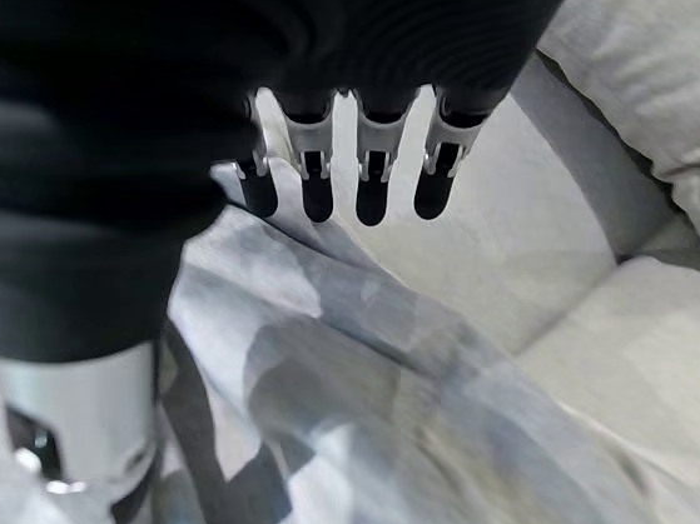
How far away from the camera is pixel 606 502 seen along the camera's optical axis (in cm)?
11.9

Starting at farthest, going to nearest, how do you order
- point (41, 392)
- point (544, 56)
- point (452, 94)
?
point (544, 56) > point (452, 94) > point (41, 392)

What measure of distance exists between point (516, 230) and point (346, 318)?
1.019ft

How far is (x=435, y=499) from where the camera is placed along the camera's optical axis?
0.304 feet

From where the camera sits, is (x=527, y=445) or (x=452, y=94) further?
(x=527, y=445)

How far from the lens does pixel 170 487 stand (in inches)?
3.93

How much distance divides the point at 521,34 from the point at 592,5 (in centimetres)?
30.9

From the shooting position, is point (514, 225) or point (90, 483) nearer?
point (90, 483)

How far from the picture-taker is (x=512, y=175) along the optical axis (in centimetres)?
40.5

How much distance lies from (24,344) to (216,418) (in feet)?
0.23

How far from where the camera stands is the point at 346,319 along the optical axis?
0.526 feet

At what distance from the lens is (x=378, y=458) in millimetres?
98

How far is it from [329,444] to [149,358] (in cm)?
5.5

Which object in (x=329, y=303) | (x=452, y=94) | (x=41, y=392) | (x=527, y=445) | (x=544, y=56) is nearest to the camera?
(x=41, y=392)

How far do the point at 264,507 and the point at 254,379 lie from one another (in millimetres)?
33

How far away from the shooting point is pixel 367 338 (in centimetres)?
15.5

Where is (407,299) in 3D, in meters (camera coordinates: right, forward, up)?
(0.026, 0.175, -0.017)

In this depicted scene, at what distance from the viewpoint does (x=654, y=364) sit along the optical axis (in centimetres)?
31.3

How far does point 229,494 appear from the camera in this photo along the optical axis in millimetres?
101

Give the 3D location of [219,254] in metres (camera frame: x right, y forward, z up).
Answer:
(-0.058, 0.176, 0.003)

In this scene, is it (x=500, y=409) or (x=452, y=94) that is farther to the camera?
(x=500, y=409)

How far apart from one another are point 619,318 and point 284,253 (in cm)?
34.8

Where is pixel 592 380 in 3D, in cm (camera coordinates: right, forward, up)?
(20.5, 33.3, -10.1)
